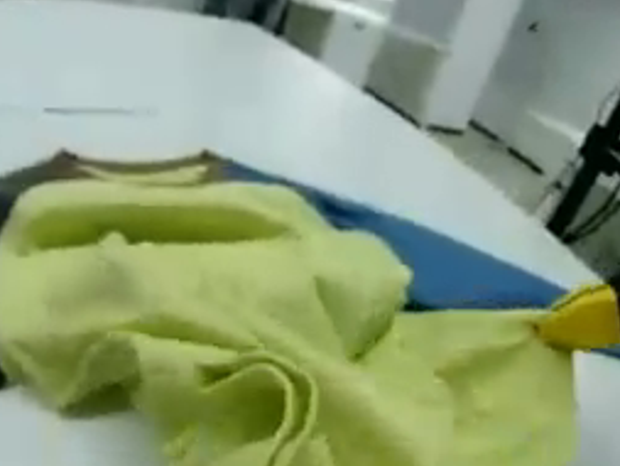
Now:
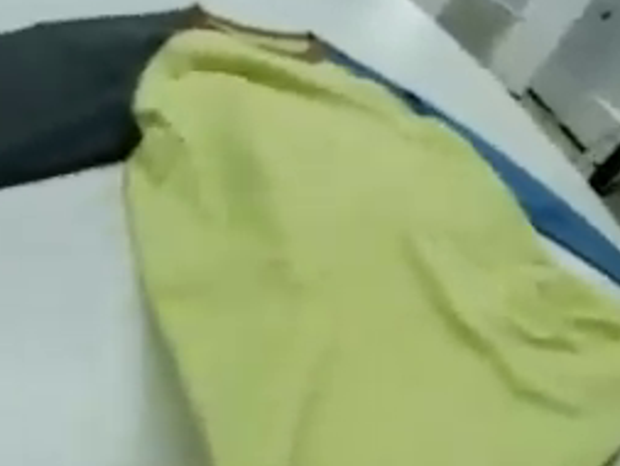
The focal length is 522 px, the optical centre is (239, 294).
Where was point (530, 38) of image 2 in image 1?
[461, 69]
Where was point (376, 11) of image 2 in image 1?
[276, 88]
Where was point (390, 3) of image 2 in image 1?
[295, 73]
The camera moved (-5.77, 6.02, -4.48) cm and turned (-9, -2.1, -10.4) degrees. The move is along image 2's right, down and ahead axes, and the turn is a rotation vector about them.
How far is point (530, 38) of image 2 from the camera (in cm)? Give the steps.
In image 1: (461, 69)
Lens distortion: too large to triangulate
Depth by eye: about 344.6 cm
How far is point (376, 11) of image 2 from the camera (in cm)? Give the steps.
In image 1: (276, 88)
Lens distortion: too large to triangulate
Depth by eye: about 66.8 cm
